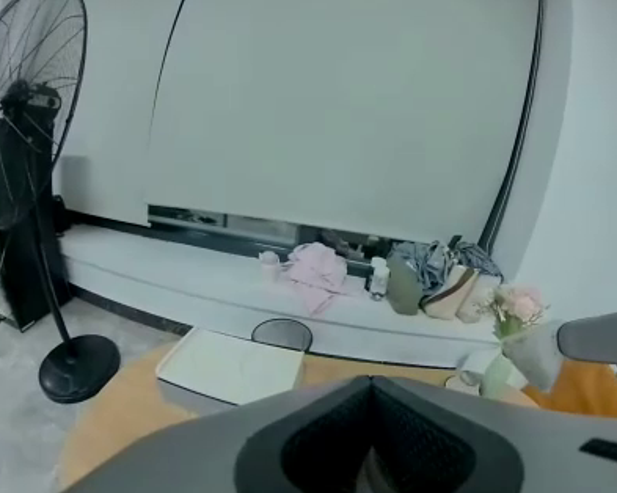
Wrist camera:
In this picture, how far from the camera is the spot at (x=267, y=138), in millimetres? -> 912 millimetres
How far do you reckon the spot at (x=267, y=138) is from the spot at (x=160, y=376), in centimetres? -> 84 centimetres
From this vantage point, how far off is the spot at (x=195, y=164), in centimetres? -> 99 centimetres
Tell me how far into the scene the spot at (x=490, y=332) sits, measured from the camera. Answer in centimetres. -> 77 centimetres
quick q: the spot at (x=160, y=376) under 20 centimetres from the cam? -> no
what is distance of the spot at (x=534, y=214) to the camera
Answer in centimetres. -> 62 centimetres
